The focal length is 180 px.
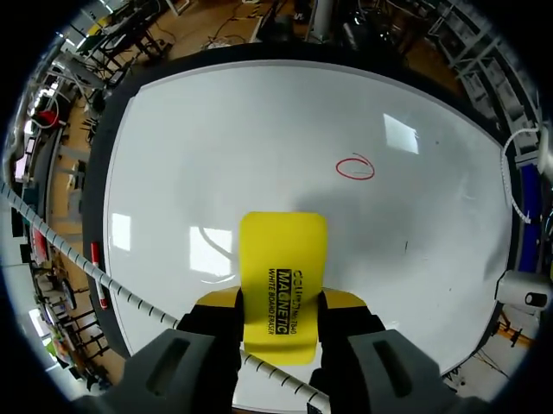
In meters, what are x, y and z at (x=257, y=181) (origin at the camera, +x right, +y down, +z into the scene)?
(-0.024, -0.031, 0.187)

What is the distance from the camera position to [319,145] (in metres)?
0.185

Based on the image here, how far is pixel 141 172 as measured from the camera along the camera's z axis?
19.6cm

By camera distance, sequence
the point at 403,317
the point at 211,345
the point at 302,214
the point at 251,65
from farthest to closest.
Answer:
the point at 251,65
the point at 403,317
the point at 302,214
the point at 211,345

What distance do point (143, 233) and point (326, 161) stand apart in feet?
0.815

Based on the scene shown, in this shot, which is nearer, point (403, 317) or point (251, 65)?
point (403, 317)

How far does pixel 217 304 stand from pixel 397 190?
0.207 meters

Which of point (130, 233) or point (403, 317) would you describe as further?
point (130, 233)

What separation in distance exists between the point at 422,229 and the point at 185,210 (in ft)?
0.942

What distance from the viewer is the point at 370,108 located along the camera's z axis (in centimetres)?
18.3

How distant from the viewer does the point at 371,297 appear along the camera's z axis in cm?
17.7

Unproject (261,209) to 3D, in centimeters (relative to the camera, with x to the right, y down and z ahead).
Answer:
(-2.0, -0.2, 18.6)

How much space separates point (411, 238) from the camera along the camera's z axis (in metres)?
0.177

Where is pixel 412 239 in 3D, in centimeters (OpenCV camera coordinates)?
(15.8, 3.4, 17.6)

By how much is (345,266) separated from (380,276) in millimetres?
49

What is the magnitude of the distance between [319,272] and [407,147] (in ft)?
0.653

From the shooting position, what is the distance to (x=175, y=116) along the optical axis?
196 millimetres

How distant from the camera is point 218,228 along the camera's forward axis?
18.8cm

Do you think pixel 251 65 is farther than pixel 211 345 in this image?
Yes

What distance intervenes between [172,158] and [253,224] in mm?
176

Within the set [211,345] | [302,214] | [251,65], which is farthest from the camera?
[251,65]

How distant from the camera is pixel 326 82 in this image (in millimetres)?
186

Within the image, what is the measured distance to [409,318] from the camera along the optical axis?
0.172 m
